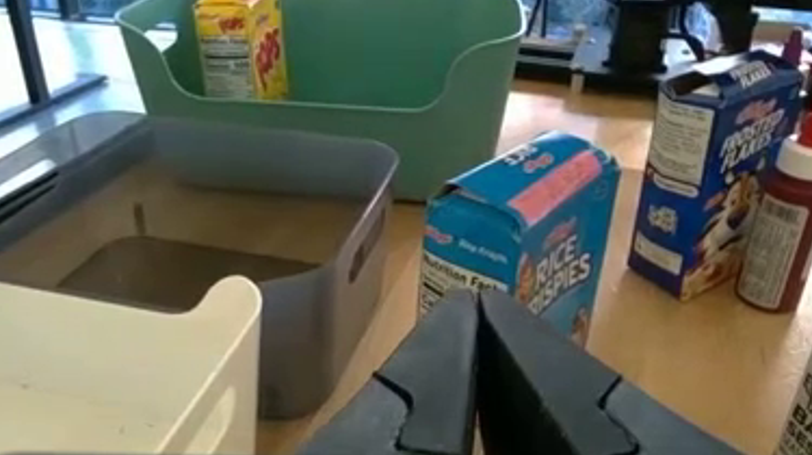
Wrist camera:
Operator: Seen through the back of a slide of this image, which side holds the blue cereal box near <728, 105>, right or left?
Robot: left
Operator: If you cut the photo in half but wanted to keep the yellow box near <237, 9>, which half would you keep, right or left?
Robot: left
